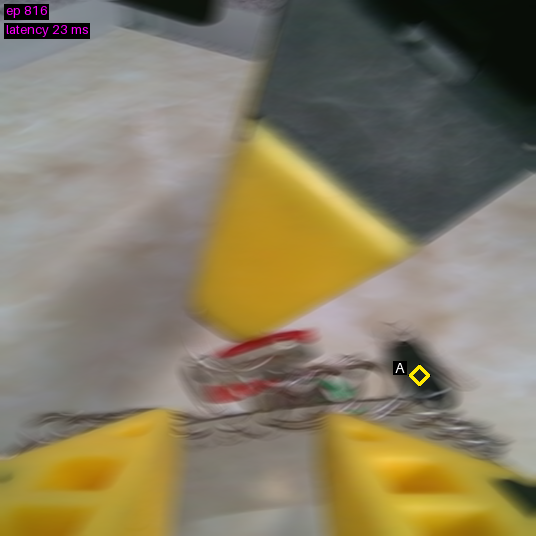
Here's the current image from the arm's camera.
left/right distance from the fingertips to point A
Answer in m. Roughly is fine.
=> right 0.10 m
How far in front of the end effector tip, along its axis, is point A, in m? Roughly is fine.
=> 0.14 m
